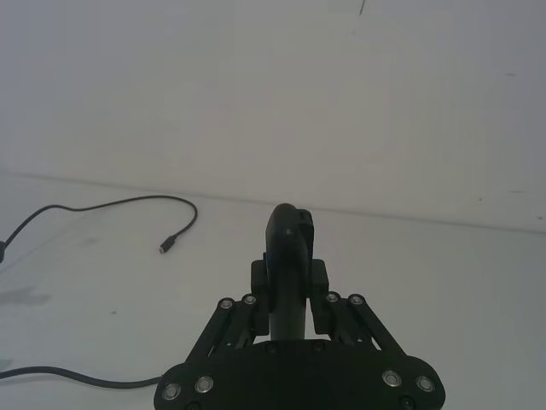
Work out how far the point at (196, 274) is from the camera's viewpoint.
16.9 in.
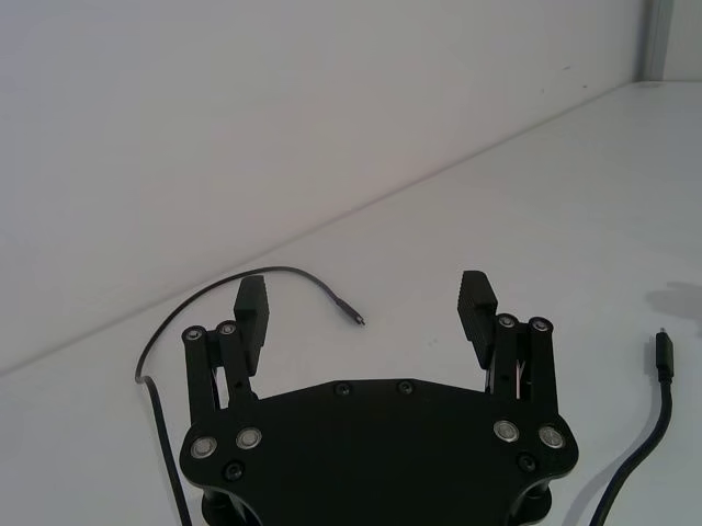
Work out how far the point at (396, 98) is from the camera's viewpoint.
22.4 in.
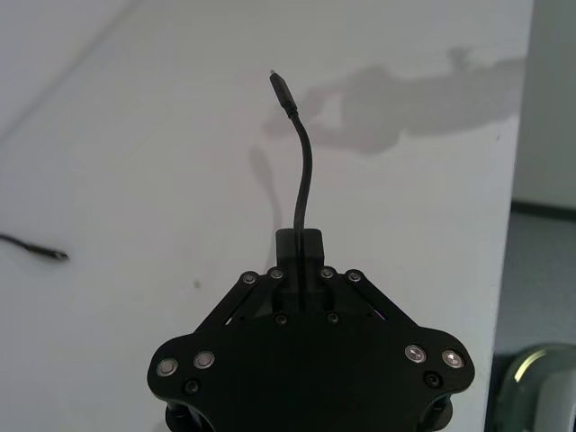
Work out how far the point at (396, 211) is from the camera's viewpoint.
9.6 in.
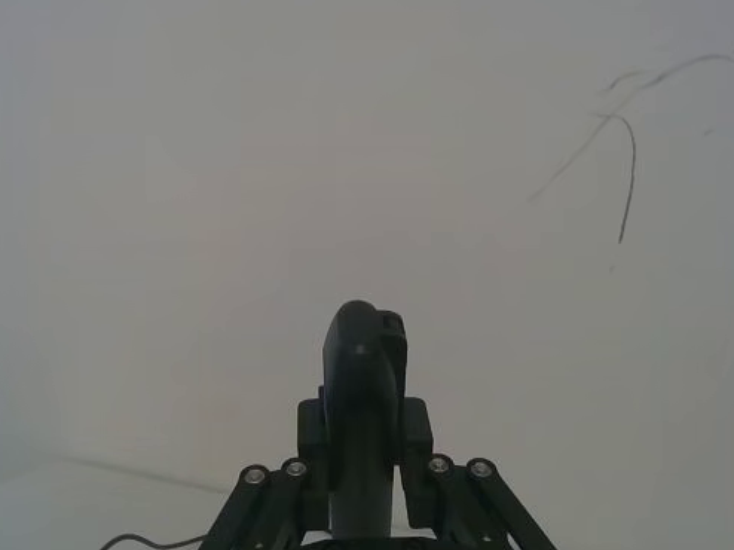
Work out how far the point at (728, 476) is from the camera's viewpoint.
20.6 in.
